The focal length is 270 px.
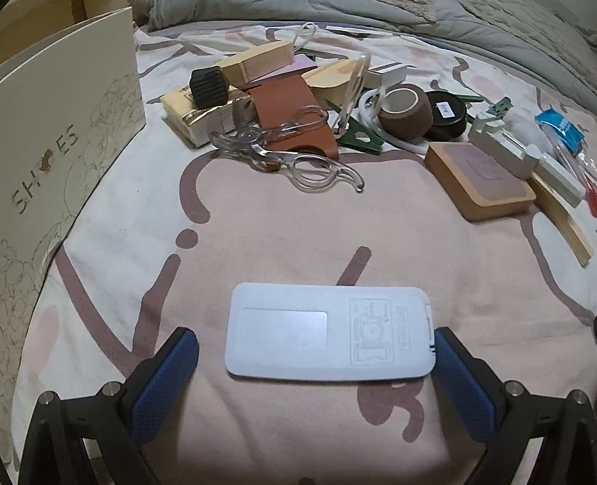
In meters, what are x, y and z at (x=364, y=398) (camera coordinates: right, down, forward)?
(0.024, 0.058, 0.087)

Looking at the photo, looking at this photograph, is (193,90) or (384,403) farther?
(193,90)

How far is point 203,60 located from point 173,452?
37.3cm

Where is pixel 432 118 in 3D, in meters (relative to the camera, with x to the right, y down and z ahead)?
(0.096, -0.092, 0.168)

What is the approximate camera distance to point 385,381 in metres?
0.091

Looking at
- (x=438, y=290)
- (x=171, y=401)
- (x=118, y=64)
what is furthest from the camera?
(x=118, y=64)

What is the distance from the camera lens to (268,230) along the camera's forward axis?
0.438 feet

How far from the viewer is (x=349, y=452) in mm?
75

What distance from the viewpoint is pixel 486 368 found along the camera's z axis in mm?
66

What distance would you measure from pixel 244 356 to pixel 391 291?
0.064 meters

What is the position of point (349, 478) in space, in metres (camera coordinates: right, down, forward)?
(0.017, 0.084, 0.069)

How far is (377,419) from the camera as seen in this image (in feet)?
0.268

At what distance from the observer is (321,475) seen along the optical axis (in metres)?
0.070

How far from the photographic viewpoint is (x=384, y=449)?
74 millimetres

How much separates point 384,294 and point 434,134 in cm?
14.6

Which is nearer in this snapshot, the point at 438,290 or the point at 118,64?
the point at 438,290

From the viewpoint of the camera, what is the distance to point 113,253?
0.127 metres

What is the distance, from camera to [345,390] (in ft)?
0.294

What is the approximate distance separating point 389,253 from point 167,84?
0.299m

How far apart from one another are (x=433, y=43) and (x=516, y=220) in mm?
360

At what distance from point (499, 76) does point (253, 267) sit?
16.71 inches

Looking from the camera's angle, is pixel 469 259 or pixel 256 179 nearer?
pixel 469 259

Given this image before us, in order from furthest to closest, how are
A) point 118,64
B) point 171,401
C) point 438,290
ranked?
point 118,64
point 438,290
point 171,401
